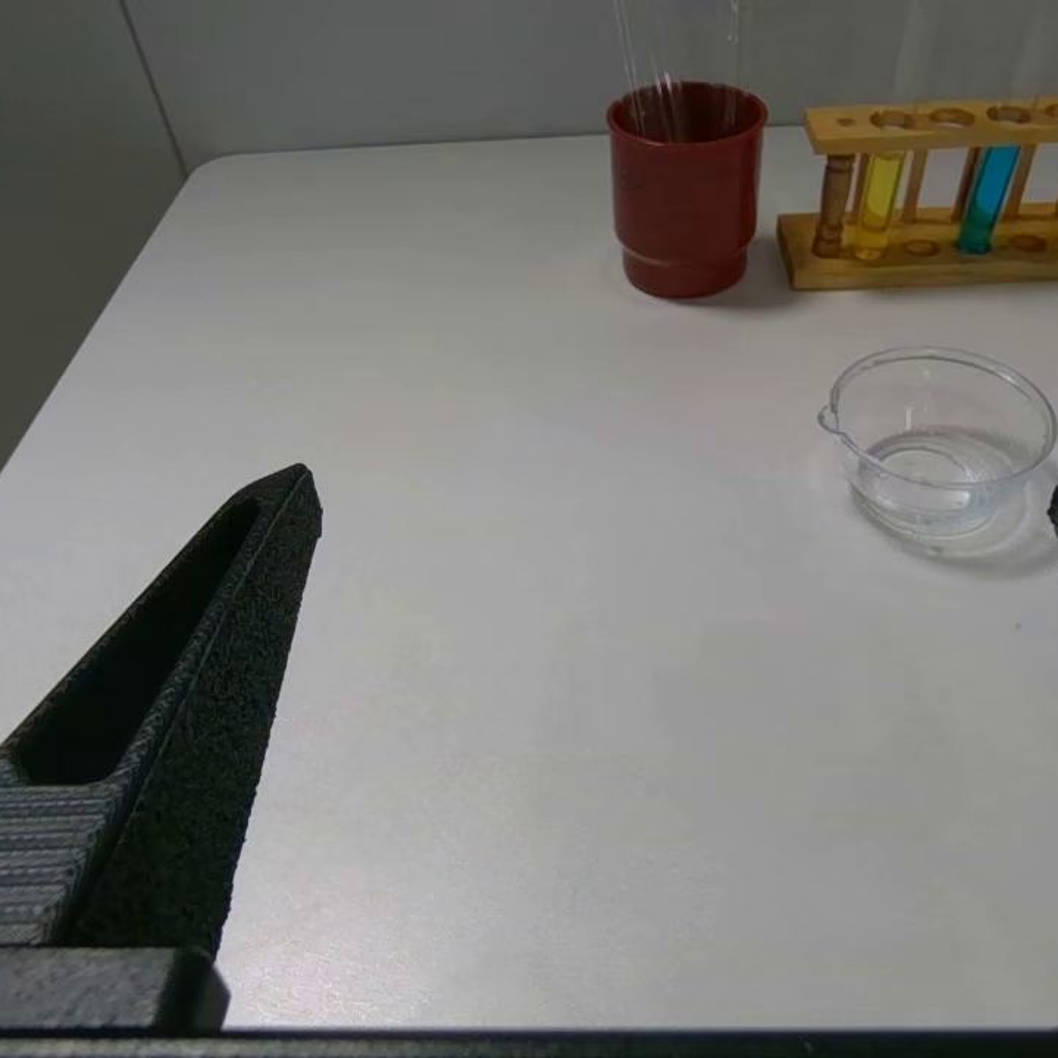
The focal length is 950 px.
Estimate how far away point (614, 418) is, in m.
0.44
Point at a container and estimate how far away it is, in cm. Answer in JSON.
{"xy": [938, 416], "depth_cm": 43.0}
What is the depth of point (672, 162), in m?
0.46
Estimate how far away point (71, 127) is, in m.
0.68
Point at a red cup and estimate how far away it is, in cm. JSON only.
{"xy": [663, 237], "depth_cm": 49.3}
